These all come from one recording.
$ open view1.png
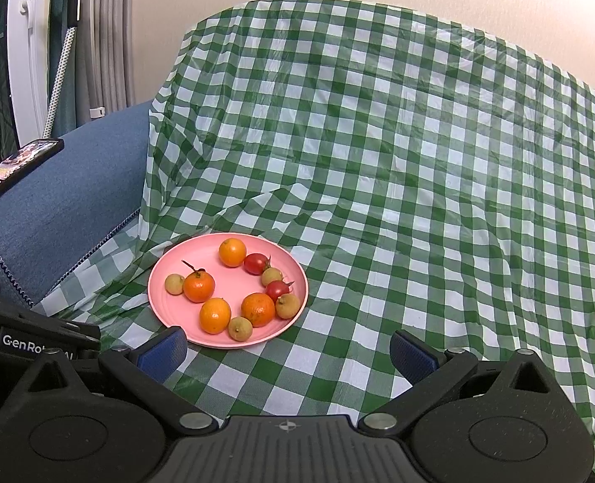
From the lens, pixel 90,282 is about 32.6 centimeters away.
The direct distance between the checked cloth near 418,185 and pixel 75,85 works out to 94.6 centimeters.
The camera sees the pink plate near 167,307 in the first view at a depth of 34.8 centimeters.
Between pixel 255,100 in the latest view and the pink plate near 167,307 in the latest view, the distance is 47.9 centimeters.
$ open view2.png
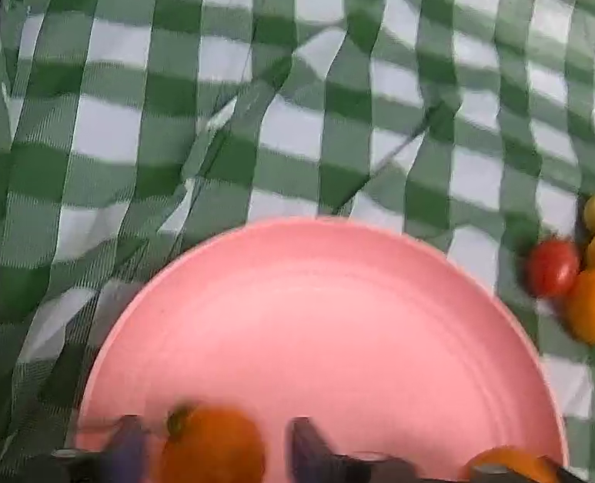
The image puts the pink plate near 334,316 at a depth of 24.1 centimeters.
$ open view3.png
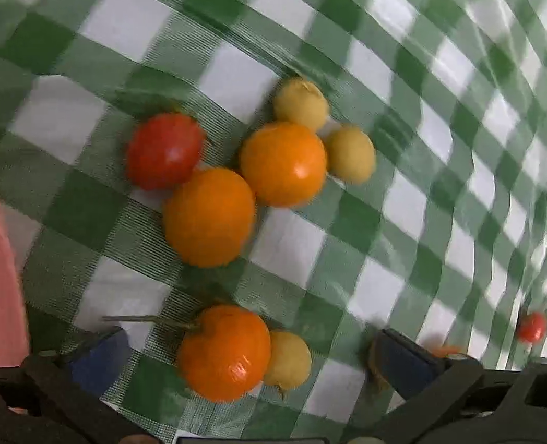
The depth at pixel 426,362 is 10.3 centimeters.
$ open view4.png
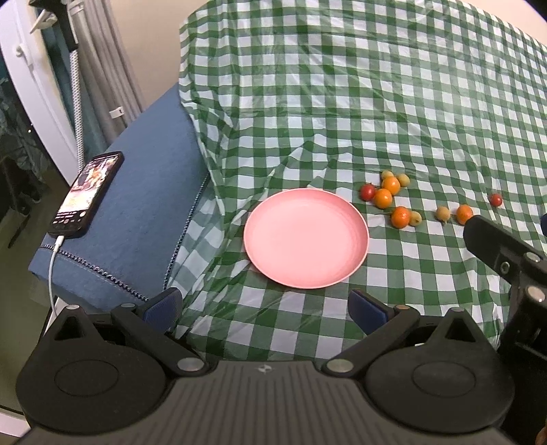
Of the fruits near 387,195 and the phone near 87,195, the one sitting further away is the fruits.
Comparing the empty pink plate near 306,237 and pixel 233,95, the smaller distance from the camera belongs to the empty pink plate near 306,237.
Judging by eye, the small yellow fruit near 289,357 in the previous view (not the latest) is 16.5 centimeters from the camera.
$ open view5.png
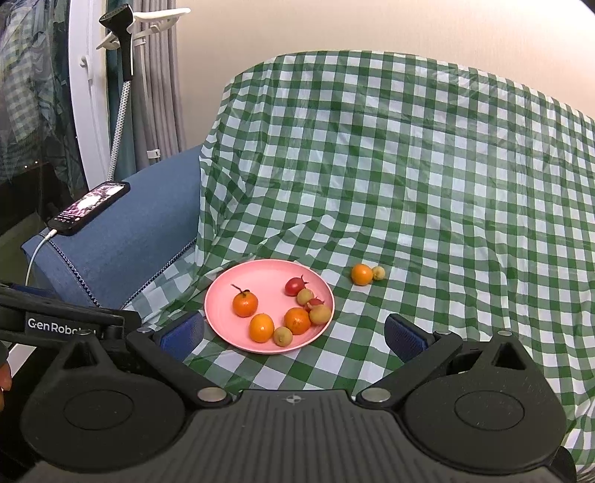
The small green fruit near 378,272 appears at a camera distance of 49.4 centimeters.
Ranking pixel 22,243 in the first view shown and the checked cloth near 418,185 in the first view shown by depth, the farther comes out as the checked cloth near 418,185 in the first view shown.
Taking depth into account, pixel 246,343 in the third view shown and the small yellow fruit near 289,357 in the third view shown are 3.1 centimeters apart.
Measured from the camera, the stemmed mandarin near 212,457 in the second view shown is 17.3 centimeters away.
